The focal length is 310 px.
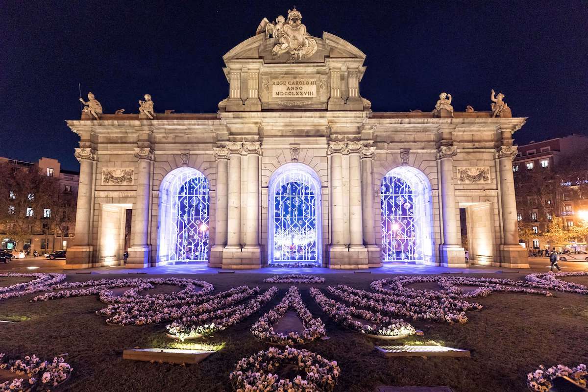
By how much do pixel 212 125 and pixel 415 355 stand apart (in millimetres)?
19854

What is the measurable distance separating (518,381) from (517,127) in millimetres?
23305

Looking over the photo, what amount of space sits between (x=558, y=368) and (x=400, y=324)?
8.95 feet

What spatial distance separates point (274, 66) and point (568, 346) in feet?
68.2

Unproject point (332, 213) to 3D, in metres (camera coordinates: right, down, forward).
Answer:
(2.61, 1.16, 20.59)

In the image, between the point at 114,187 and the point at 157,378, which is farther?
the point at 114,187

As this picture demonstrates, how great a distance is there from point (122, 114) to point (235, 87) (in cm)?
872

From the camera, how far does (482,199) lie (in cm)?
2214

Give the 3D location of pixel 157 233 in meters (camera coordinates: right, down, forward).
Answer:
(-9.86, 2.73, 22.16)

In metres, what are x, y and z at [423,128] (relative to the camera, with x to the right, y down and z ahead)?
(9.39, -4.88, 22.30)

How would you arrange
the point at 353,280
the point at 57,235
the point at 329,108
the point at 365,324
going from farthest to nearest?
the point at 57,235
the point at 329,108
the point at 353,280
the point at 365,324

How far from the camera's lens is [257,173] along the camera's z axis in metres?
21.1

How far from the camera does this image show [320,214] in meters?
22.3

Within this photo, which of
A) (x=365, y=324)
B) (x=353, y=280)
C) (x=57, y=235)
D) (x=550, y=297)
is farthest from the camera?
(x=57, y=235)

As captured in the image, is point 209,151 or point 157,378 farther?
point 209,151

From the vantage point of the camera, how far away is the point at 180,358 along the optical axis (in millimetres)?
4980

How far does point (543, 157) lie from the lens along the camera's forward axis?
50.2 metres

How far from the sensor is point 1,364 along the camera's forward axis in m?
4.83

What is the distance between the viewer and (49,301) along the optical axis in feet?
32.9

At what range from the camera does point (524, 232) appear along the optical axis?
4094 centimetres

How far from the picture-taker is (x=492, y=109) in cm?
2239

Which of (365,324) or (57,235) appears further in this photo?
(57,235)

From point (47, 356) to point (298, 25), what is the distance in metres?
21.8
